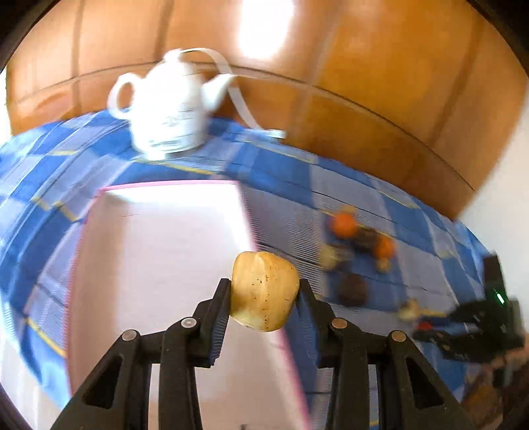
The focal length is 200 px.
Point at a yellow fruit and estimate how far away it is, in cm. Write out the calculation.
Location: (263, 294)
Opposite edges: (231, 280), (294, 302)
Size in pixels = √((294 - 231)² + (302 - 280)²) = 67 px
Physical size ≈ 3.6 cm
Distance = focal length · physical size / size in pixels = 200 · 3.6 / 67 = 10.7 cm
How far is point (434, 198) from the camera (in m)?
0.518
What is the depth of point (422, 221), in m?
0.410
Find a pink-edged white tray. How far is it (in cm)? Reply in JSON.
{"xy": [159, 251], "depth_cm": 19.9}
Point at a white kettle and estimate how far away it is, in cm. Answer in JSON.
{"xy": [166, 109], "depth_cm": 25.2}
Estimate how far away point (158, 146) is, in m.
0.295
